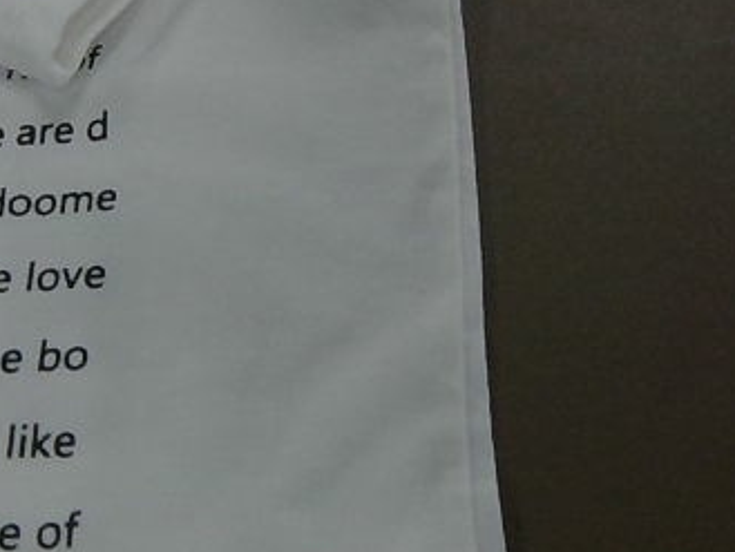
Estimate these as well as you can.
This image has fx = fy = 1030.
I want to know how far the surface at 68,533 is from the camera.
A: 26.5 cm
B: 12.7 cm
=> A
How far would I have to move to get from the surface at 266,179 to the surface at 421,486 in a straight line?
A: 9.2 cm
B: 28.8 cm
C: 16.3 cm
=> A
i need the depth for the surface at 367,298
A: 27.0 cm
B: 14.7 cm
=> A
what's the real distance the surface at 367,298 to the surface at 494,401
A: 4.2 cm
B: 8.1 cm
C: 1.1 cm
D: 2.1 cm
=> A
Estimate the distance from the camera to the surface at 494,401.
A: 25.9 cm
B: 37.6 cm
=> A
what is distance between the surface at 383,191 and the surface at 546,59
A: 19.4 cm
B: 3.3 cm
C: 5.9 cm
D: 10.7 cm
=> C
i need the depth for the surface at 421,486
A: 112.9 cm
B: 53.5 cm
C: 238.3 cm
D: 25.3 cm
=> D
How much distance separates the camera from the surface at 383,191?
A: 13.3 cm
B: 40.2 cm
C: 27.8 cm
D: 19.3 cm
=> C
